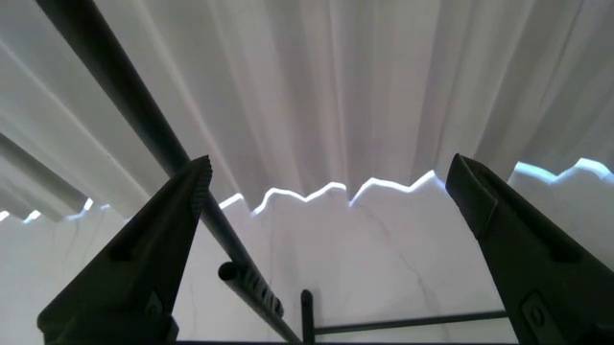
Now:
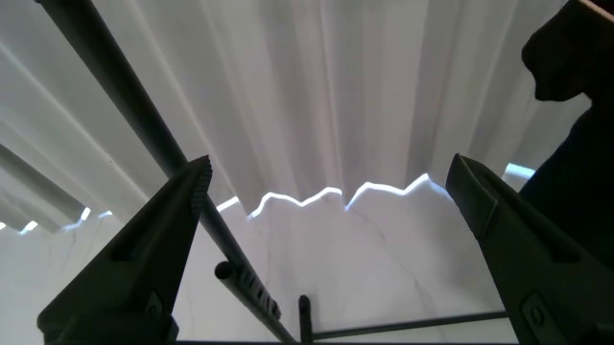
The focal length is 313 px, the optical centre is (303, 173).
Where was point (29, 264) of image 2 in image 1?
[32, 254]
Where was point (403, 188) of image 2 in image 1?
[408, 185]
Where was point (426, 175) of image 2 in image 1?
[432, 173]
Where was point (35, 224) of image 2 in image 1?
[38, 213]
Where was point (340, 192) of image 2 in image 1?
[344, 187]
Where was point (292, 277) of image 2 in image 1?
[295, 272]
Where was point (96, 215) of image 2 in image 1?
[98, 206]
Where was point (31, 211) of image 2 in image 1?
[34, 200]
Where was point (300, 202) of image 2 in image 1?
[304, 198]
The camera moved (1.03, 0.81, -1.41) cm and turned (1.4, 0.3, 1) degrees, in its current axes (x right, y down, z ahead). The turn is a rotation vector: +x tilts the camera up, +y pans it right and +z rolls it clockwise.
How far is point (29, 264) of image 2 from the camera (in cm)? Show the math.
Match in image 1: (32, 254)
Lens distortion: small
With the camera's turn undone = (32, 254) rotated by (-1.4, -0.3, -1) degrees = (29, 267)
Shift in y = 267 - 264 = 3 px, too small to triangulate
Depth: about 123.3 cm
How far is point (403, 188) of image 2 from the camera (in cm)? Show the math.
Match in image 1: (408, 185)
Lens distortion: small
With the camera's turn undone = (408, 185) rotated by (-1.4, -0.3, -1) degrees = (407, 191)
Shift in x = 407 - 403 = 4 px, too small to triangulate
Depth: about 124.2 cm
